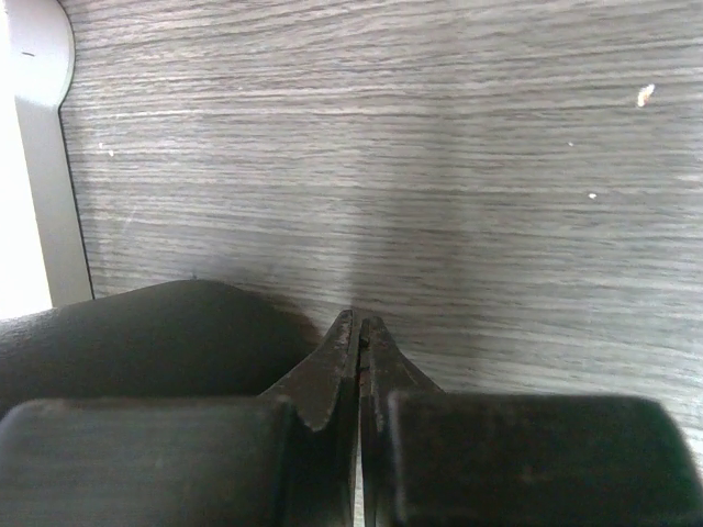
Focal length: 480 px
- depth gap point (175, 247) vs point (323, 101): 2.7 centimeters
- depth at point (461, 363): 14.1 centimeters
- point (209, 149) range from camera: 17.0 centimeters
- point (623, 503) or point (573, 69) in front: point (623, 503)
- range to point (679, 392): 12.0 centimeters
